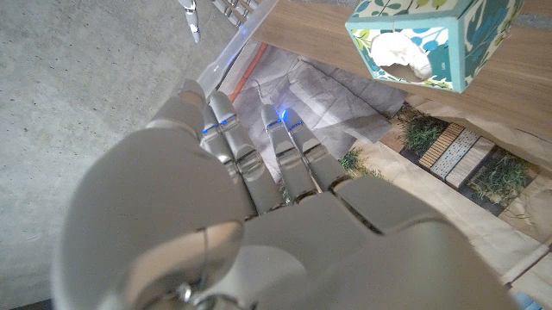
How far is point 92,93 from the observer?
0.706 meters

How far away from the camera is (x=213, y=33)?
0.879m

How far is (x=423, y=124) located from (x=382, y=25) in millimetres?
394

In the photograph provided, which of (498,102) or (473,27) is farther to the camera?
(498,102)

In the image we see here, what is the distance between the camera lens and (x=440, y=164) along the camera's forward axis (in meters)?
0.449

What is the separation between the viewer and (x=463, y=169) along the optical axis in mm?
428

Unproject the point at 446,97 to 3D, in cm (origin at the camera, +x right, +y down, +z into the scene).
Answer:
(41.1, -13.3, 45.4)

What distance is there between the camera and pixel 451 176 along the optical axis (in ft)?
1.430

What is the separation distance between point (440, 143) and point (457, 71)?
33.9 cm

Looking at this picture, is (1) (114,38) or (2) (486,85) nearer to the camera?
(2) (486,85)

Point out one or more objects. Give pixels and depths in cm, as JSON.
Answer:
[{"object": "carton", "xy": [428, 39], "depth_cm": 18.0}]

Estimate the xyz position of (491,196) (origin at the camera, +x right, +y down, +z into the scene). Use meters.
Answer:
(0.453, 0.071, 0.399)

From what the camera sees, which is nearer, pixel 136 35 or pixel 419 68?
pixel 419 68

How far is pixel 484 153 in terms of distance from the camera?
41.9 cm

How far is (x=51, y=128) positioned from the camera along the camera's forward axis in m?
0.677

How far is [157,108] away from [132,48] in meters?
0.230

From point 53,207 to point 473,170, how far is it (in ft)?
4.582

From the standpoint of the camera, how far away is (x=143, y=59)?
758 millimetres
